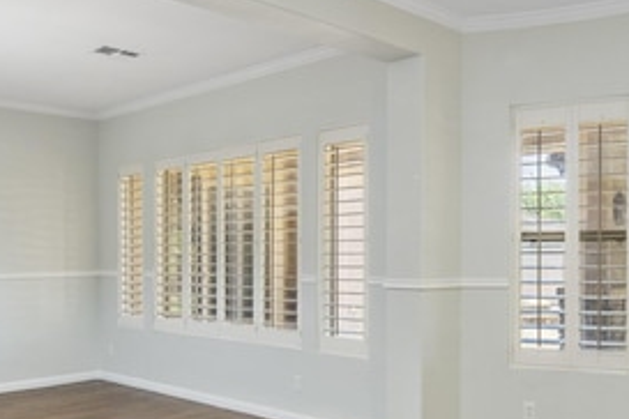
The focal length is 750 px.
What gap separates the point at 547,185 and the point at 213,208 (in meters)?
3.26

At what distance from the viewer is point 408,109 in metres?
4.78

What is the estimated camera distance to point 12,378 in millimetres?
7821

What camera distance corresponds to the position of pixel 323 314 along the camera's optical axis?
5688 millimetres

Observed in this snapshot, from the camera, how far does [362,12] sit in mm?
4352

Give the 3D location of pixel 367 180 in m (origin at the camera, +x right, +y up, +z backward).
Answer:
(0.39, 0.19, -5.40)

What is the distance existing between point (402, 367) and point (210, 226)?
2.78 metres

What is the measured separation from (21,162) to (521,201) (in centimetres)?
536

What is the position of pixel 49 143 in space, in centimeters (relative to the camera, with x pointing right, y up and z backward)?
(-262, 61, -828)

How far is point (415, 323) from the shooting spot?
4625mm

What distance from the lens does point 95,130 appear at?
8615mm

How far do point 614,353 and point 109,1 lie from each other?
3673 mm

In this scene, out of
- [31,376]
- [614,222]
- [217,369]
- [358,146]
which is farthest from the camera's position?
[31,376]

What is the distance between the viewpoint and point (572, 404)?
4.38 meters

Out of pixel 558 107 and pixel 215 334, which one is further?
pixel 215 334

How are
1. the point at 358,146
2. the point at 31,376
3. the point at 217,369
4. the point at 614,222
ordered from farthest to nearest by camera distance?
the point at 31,376, the point at 217,369, the point at 358,146, the point at 614,222

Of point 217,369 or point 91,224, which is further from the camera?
point 91,224

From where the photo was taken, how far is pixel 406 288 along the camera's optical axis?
185 inches

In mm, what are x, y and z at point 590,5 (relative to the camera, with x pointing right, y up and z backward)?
(1660, 1210, -4486)

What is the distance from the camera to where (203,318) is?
6.96 metres

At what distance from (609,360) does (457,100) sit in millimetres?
1926

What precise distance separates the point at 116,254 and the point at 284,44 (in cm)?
354

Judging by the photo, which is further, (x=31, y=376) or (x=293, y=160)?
(x=31, y=376)
